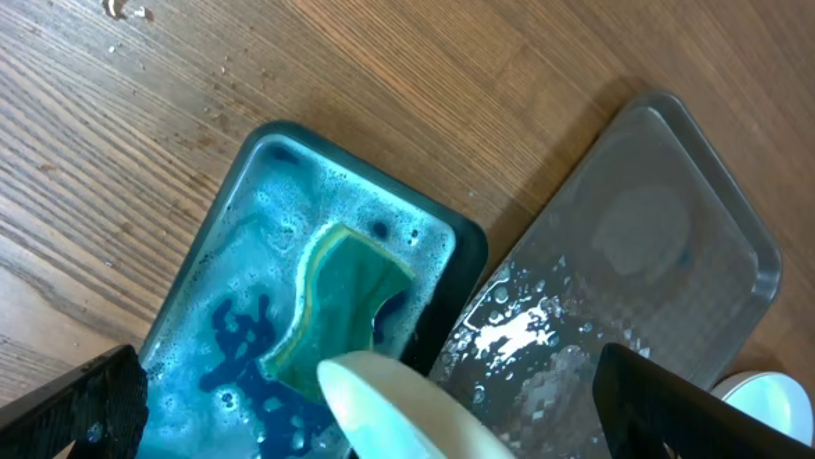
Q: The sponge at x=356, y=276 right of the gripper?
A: Nope
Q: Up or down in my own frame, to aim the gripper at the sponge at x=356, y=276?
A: Down
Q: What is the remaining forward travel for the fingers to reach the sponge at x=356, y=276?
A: Approx. 207 mm
